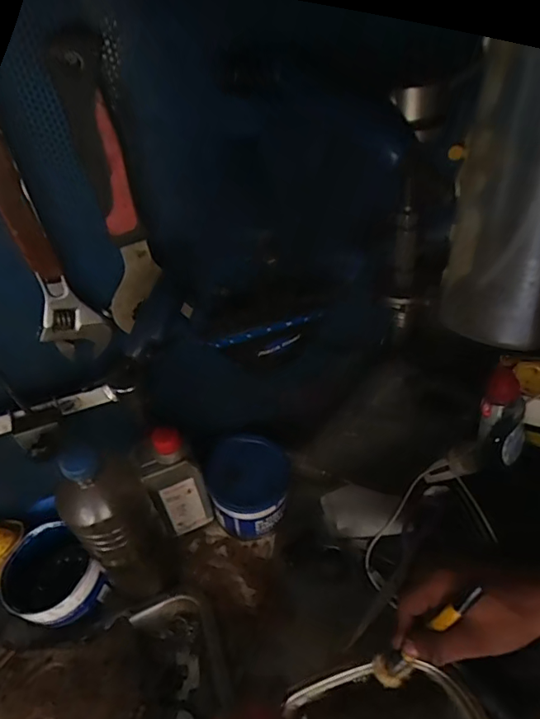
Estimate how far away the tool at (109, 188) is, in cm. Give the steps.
Opposite edges: (58, 32), (133, 325)
Physical size across the line of sight ~ 24.4 cm
Apparent size = sqrt((133 - 58)**2 + (325 - 32)**2) = 302 px
Focal length ~ 470 px
Depth = focal length * physical size / apparent size = 470 * 24.4 / 302 = 38.0 cm
